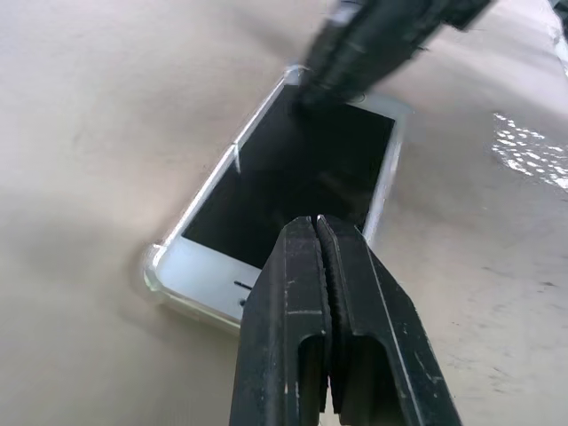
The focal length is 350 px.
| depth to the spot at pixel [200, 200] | 11 centimetres. |
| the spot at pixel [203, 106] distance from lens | 14 centimetres. |
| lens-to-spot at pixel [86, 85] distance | 13 centimetres. |
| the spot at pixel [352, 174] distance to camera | 13 centimetres. |
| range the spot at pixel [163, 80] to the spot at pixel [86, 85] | 3 centimetres. |
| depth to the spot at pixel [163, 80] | 14 centimetres. |
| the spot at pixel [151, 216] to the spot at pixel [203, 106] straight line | 6 centimetres. |
